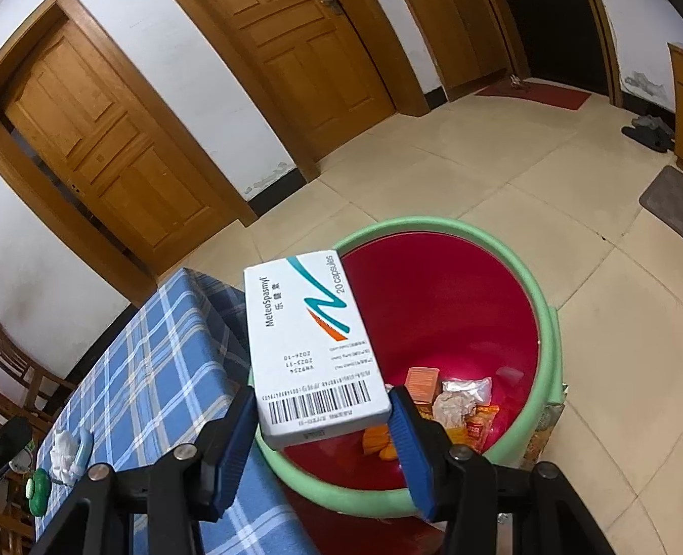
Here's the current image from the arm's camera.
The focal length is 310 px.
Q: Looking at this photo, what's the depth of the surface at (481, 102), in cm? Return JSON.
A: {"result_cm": 166.2}
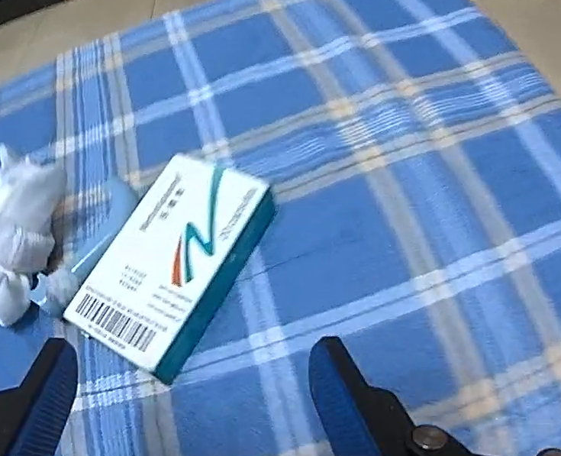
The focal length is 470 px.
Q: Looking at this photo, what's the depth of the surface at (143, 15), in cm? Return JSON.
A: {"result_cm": 136.6}
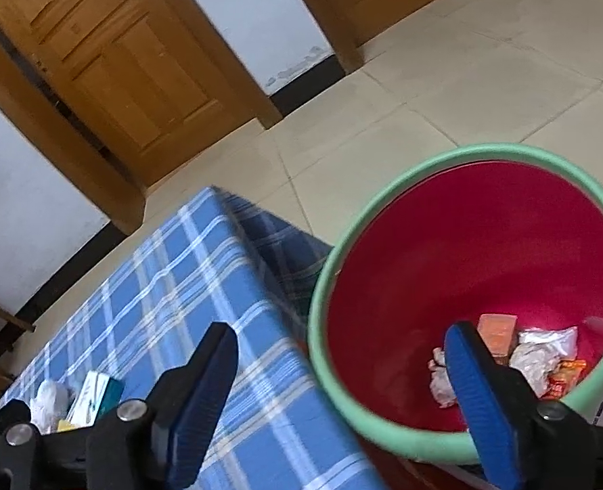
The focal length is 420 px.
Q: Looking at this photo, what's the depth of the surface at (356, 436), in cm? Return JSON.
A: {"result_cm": 22.9}
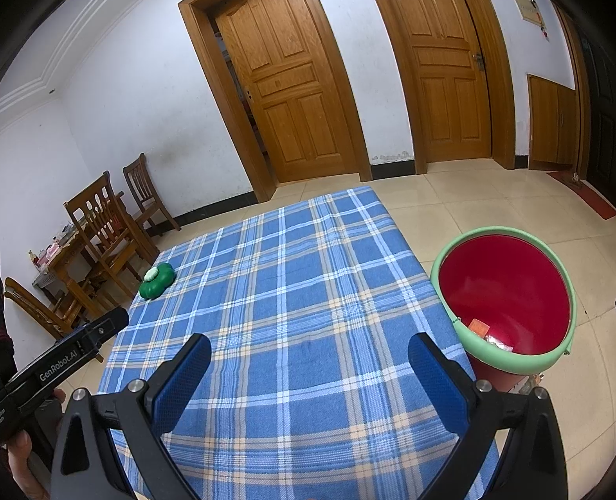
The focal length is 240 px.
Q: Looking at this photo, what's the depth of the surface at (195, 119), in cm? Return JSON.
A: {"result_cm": 161.6}
